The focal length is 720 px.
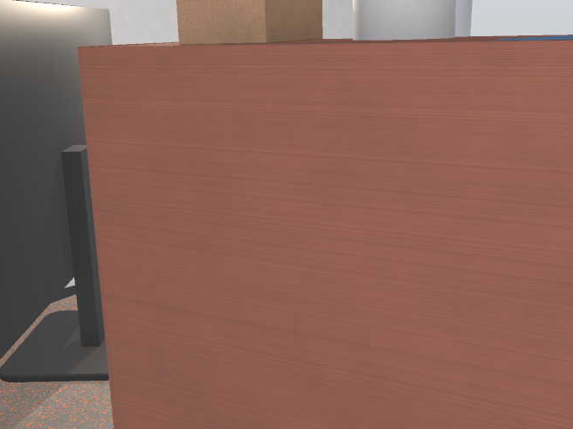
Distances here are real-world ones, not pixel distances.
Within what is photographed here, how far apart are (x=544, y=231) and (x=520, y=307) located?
5.7 centimetres

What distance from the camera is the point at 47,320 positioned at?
1089mm

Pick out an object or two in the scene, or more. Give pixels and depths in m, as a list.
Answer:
- monitor (28,180): 0.817 m
- box (248,19): 0.579 m

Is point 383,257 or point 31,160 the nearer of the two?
point 383,257

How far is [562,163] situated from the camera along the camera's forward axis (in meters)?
0.458

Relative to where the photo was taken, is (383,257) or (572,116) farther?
(383,257)

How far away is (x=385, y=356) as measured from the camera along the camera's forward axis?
0.553 m

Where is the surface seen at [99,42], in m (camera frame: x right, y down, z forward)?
(-0.289, -0.267, 1.124)

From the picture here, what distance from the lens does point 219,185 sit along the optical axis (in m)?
0.590

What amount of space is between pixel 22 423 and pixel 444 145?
0.596 meters

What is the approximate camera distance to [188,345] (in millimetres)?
647

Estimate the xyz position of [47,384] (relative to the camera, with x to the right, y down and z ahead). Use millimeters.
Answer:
(-299, 213, 912)

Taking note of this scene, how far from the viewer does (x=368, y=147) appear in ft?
1.704

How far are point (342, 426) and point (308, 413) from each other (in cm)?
3.2

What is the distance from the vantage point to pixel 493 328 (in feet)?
1.661

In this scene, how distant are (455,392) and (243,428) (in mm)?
202

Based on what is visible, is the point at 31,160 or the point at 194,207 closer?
the point at 194,207

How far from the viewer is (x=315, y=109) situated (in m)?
0.532
